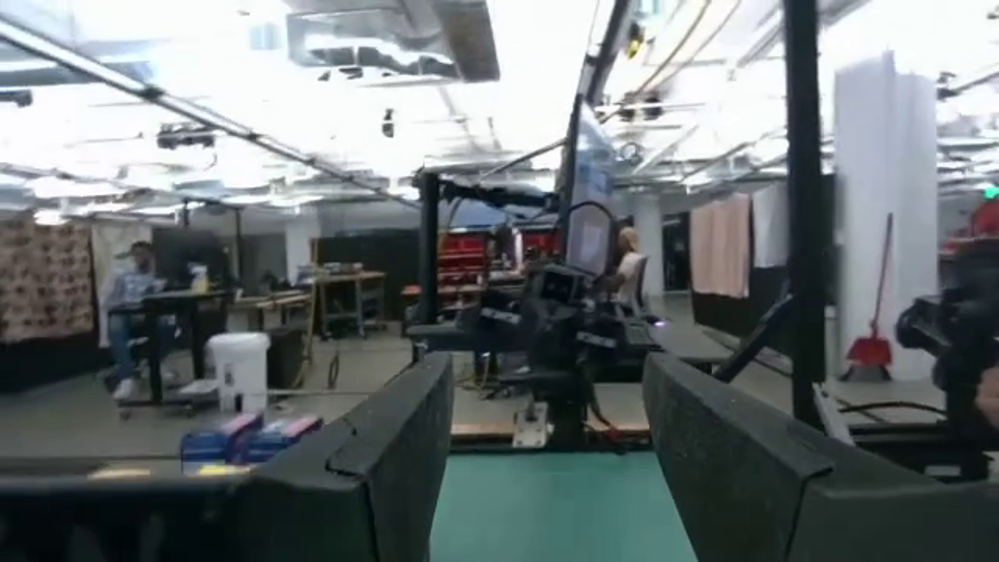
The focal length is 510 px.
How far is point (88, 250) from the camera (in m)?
4.973
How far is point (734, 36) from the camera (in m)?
4.136
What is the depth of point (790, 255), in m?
0.736
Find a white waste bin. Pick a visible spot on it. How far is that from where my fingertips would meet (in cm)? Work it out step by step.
Where the fingertips would meet: pixel (550, 374), depth ≈ 11.0 cm
White waste bin: pixel (238, 350), depth ≈ 405.1 cm
Ahead = object depth - fingertip depth = 405.1 - 11.0 = 394.1 cm
Right of the fingertips ≈ -215.1 cm
Down from the fingertips ≈ 50.1 cm
Total distance = √(ahead² + right² + down²) = √(394.1² + (-215.1)² + 50.1²) = 451.8 cm
